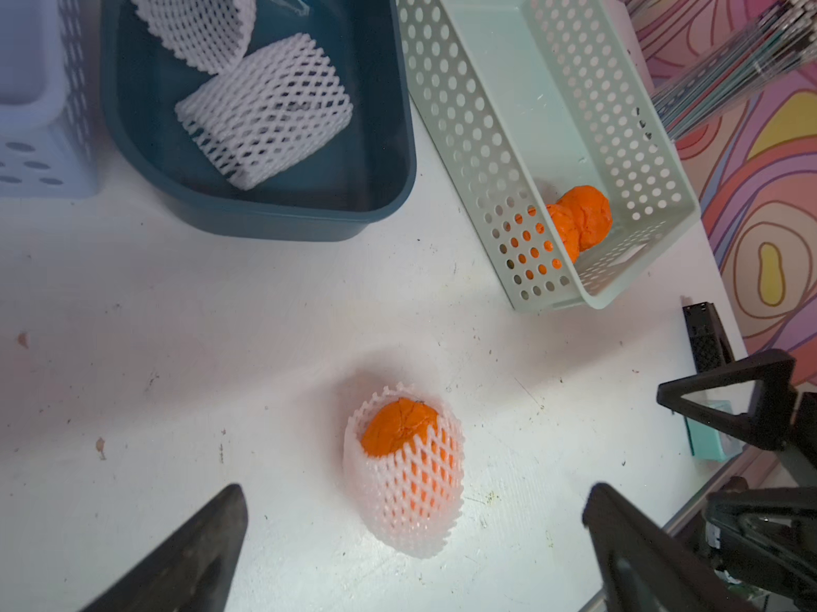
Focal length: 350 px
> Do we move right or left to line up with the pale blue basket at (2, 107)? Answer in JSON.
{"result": "left"}
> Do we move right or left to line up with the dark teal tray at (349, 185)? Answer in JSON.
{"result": "left"}
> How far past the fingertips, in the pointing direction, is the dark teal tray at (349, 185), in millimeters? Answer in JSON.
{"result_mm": 226}
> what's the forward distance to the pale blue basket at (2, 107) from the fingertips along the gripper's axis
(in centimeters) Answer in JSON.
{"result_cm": 8.1}
